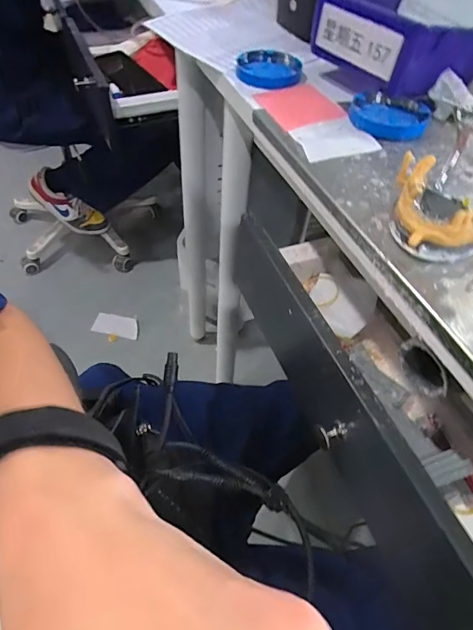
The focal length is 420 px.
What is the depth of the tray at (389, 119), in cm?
42.1
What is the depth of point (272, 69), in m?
0.484
